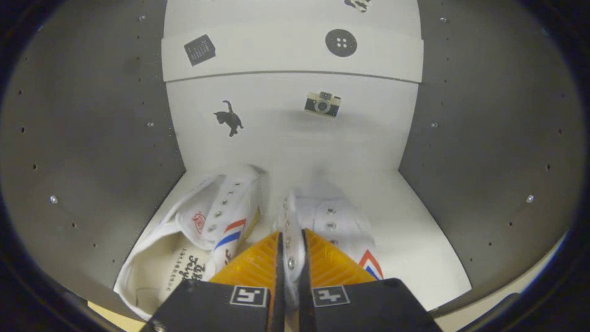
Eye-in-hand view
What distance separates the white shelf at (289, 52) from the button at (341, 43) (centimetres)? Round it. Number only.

6

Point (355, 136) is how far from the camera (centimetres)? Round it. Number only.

26

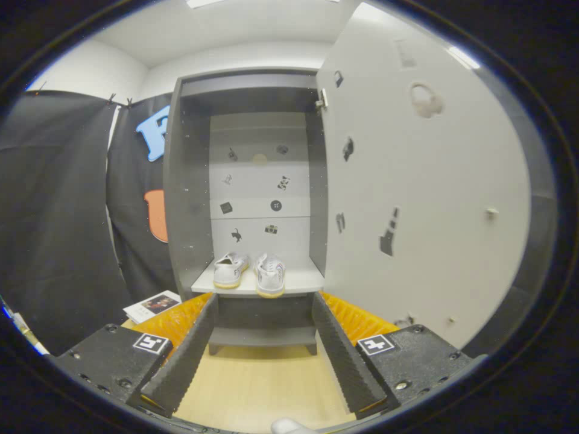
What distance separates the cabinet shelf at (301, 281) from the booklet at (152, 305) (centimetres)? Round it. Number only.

57

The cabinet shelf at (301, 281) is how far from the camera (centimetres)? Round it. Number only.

48

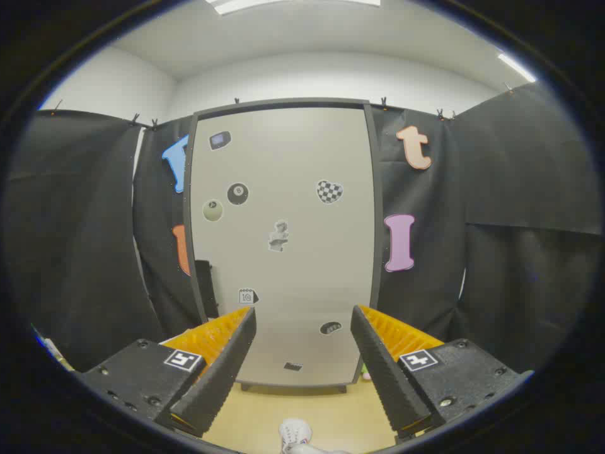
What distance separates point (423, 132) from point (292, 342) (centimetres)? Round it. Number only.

129

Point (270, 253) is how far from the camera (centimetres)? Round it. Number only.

37

